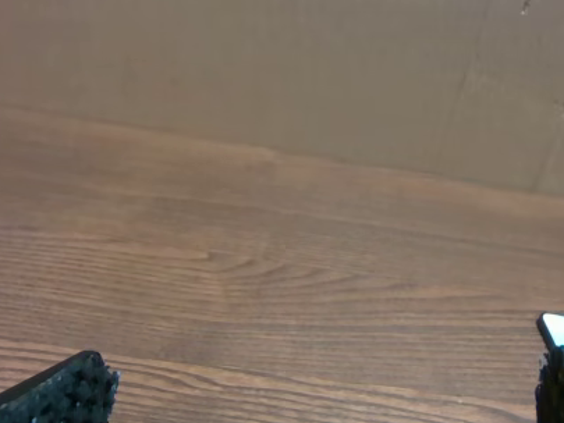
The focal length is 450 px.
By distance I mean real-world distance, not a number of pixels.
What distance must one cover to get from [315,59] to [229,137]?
0.516ft

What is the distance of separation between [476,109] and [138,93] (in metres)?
0.442

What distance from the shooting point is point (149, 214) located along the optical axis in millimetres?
452

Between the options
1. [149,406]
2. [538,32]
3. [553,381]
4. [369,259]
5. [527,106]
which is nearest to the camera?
[553,381]

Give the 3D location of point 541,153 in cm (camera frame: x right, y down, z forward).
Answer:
(35.4, -7.9, 58.4)

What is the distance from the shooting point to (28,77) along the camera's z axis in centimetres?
62.1

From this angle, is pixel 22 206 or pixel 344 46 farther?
pixel 344 46

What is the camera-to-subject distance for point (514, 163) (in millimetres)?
597

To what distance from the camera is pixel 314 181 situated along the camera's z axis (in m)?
0.551

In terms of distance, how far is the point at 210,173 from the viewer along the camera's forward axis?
0.539 meters

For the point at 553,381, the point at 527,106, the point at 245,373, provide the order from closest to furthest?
1. the point at 553,381
2. the point at 245,373
3. the point at 527,106

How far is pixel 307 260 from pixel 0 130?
1.389 feet

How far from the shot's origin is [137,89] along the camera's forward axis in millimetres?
612

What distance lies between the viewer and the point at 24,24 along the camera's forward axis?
0.589 metres

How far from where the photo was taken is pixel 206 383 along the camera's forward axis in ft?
0.952

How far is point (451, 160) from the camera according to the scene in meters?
0.605

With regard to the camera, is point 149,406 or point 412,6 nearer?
point 149,406

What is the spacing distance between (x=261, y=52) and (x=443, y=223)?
0.304m

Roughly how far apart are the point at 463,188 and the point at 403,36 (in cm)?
21.0

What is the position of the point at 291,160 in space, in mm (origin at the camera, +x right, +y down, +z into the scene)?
(14, -66, 597)

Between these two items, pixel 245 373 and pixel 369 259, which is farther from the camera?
pixel 369 259

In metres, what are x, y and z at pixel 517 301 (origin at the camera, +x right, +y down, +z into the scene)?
(0.214, 0.082, 0.389)

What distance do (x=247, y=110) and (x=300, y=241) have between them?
9.57 inches
